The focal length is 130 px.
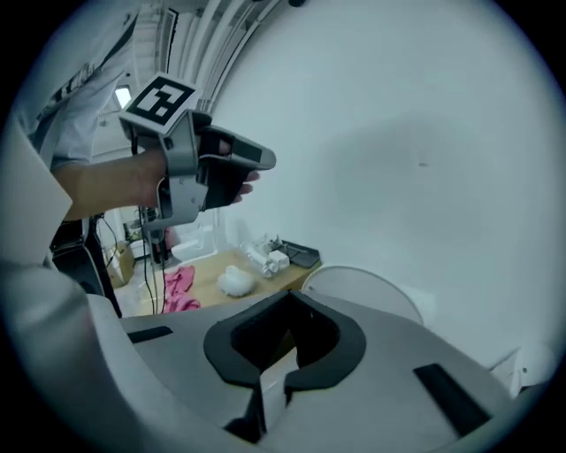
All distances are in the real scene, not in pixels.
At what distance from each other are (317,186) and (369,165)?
22.2 centimetres

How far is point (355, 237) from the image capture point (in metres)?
0.456

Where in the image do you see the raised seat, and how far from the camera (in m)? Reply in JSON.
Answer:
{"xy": [364, 287], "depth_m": 0.250}

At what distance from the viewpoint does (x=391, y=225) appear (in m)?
0.353

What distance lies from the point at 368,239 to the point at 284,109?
2.438ft

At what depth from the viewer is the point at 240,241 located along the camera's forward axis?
4.740 ft

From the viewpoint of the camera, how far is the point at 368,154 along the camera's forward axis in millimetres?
360

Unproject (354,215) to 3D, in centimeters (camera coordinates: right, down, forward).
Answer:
(23.8, -3.4, 44.7)

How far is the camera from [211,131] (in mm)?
117

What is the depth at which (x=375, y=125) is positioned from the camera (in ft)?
1.029

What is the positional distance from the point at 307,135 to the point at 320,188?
9.60 inches

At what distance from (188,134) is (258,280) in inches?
21.14

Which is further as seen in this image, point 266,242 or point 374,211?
point 266,242

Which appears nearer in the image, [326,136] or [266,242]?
[326,136]

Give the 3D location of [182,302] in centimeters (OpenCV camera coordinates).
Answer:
(-37.8, 27.9, 37.1)

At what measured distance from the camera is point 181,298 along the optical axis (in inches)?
15.27

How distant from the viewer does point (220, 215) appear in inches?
46.19

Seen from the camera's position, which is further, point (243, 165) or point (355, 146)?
point (355, 146)
